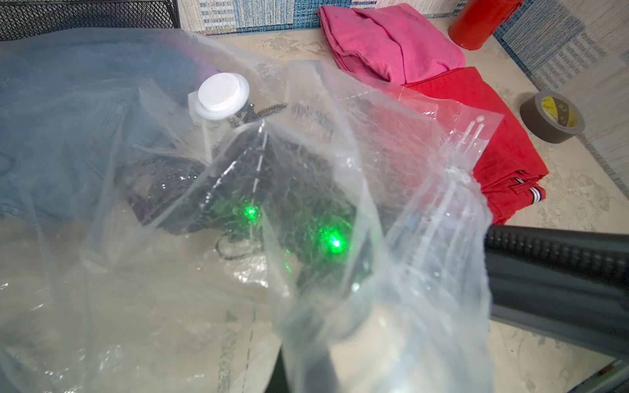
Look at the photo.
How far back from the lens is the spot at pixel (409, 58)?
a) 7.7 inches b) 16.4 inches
b
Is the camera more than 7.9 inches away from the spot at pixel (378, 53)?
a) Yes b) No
a
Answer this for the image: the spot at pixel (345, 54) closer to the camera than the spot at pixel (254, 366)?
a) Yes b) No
b
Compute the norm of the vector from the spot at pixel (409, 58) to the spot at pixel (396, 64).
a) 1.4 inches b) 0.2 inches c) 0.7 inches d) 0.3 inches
a
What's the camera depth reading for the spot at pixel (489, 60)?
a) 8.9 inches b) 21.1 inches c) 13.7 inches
b
